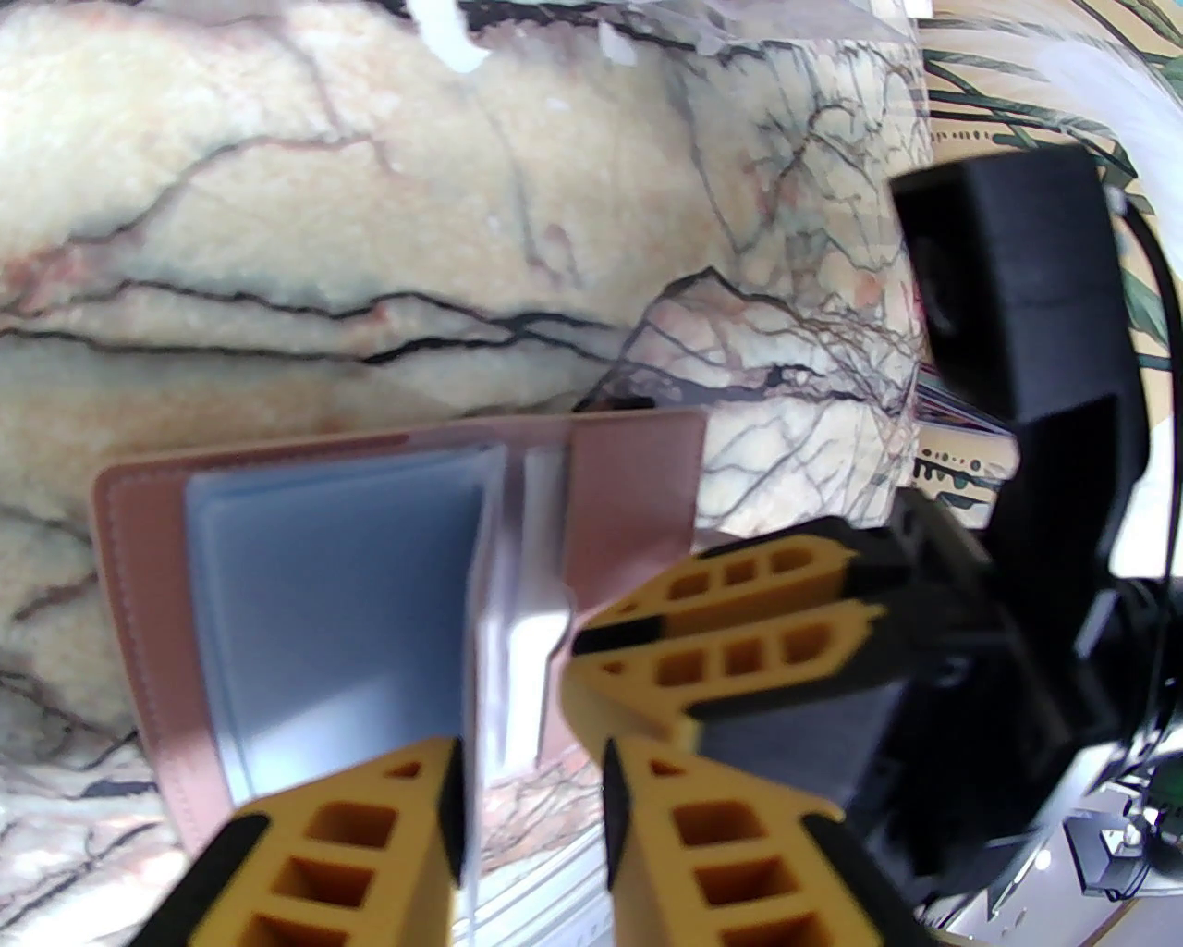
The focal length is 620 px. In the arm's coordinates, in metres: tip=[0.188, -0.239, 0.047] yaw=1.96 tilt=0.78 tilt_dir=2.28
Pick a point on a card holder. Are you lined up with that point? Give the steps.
Card holder: pixel (632, 481)
Where the gripper would land if it went straight down: (390, 659)
Error right in the picture ≈ 0.077 m
Error up in the picture ≈ 0.021 m
Picture right, in the arm's axes = (cos(yaw), sin(yaw)) = (cos(1.96), sin(1.96)) = (-0.379, 0.925)
Picture up, in the arm's axes = (-sin(yaw), cos(yaw)) = (-0.925, -0.379)
Move = error right × picture right + error up × picture up = 0.077 × (-0.379, 0.925) + 0.021 × (-0.925, -0.379) = (-0.049, 0.063) m
Goal = tip + move = (0.188, -0.239) + (-0.049, 0.063) = (0.139, -0.176) m
Distance to move = √((-0.049)² + 0.063²) = 0.080 m
Lined up (within 0.02 m)? 0.080 ≥ 0.02, so no
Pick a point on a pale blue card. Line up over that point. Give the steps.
Pale blue card: pixel (343, 601)
Where the gripper would land if it went straight down: (390, 659)
Error right in the picture ≈ -0.009 m
Error up in the picture ≈ 0.015 m
Picture right, in the arm's axes = (cos(yaw), sin(yaw)) = (cos(1.96), sin(1.96)) = (-0.379, 0.925)
Picture up, in the arm's axes = (-sin(yaw), cos(yaw)) = (-0.925, -0.379)
Move = error right × picture right + error up × picture up = -0.009 × (-0.379, 0.925) + 0.015 × (-0.925, -0.379) = (-0.010, -0.014) m
Goal = tip + move = (0.188, -0.239) + (-0.010, -0.014) = (0.178, -0.253) m
Distance to move = √((-0.010)² + (-0.014)²) = 0.017 m
Lined up to begin with (within 0.02 m)? 0.017 < 0.02, so yes
